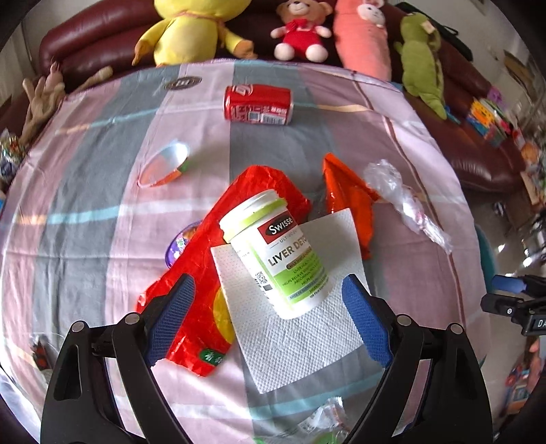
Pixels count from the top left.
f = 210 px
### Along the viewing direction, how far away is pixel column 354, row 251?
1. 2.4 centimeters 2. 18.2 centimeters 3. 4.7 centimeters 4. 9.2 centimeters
2

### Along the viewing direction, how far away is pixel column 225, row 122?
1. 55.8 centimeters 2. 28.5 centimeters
2

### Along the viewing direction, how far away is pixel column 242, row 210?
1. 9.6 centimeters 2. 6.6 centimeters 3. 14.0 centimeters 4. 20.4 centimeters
3

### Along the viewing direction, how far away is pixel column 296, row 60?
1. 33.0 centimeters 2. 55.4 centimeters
2

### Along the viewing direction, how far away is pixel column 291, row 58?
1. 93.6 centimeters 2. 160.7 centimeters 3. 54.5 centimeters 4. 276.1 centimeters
3

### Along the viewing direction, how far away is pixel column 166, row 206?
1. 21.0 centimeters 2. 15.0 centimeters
1

